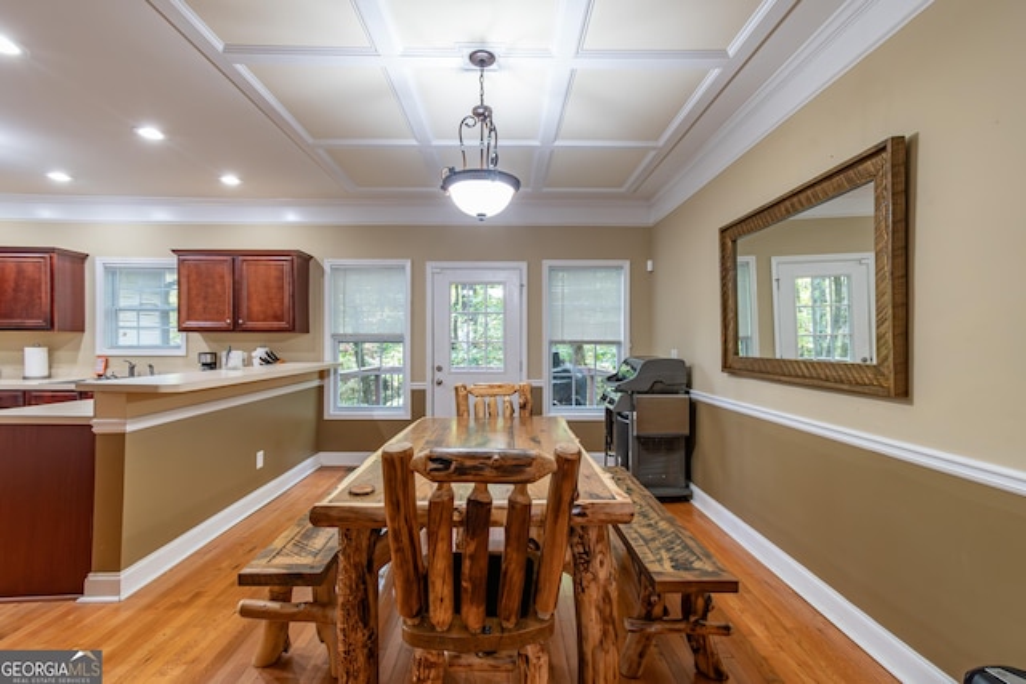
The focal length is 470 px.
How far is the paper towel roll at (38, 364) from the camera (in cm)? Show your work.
Edge pixels: (36, 346), (36, 379)
True span ≈ 31.8 cm
Span in pixels = 379 - 346 = 33 px
Depth = focal length * true span / span in pixels = 470 * 31.8 / 33 = 452.9 cm
